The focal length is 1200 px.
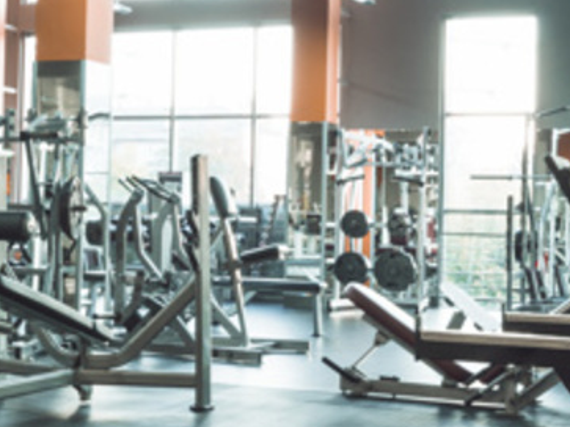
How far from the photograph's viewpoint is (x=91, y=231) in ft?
27.1

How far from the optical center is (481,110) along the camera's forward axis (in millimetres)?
13542

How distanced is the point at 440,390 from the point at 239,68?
31.3 feet

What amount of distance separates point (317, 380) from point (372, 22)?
8.57 metres

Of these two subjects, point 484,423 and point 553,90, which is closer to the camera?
point 484,423

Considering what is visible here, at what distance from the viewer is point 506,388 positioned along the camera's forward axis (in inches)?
197

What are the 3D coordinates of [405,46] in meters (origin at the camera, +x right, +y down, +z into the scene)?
(1.34, -1.87, 13.75)

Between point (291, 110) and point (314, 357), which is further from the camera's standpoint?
point (291, 110)

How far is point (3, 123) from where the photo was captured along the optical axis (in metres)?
5.34

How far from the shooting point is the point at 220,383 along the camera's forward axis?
18.7 ft

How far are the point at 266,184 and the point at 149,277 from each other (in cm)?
769

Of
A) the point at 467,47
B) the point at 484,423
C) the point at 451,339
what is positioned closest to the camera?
the point at 451,339

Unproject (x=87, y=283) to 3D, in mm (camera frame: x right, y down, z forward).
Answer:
(-1374, 484, 8234)

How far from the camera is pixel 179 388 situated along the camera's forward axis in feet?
16.9

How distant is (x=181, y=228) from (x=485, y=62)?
277 inches

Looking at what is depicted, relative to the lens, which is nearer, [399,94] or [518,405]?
[518,405]

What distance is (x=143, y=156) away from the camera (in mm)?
14918

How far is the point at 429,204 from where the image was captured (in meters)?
12.7

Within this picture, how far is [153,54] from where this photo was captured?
579 inches

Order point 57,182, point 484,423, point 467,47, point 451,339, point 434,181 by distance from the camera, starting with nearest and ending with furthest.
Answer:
point 451,339 → point 484,423 → point 57,182 → point 434,181 → point 467,47

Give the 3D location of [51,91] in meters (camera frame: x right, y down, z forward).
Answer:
(-1.97, -1.02, 10.03)

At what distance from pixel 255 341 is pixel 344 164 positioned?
4.11 meters

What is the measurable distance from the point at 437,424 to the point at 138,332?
124cm
